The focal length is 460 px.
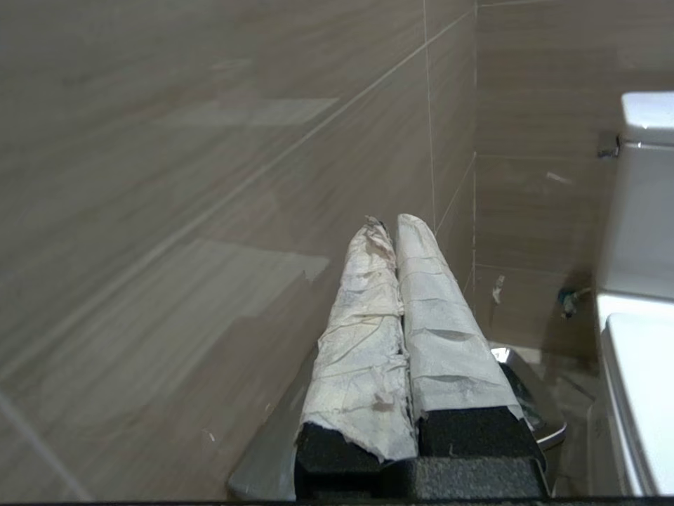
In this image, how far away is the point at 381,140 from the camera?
54.1 centimetres

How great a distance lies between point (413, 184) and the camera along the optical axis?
2.191 ft

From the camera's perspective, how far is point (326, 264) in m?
0.449

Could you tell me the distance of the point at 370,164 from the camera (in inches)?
20.46

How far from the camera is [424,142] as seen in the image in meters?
0.693

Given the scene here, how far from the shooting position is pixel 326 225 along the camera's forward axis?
44.0 centimetres

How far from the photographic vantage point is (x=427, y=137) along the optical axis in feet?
2.312

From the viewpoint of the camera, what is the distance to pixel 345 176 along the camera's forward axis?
18.34 inches

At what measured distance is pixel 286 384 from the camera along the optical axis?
15.88 inches
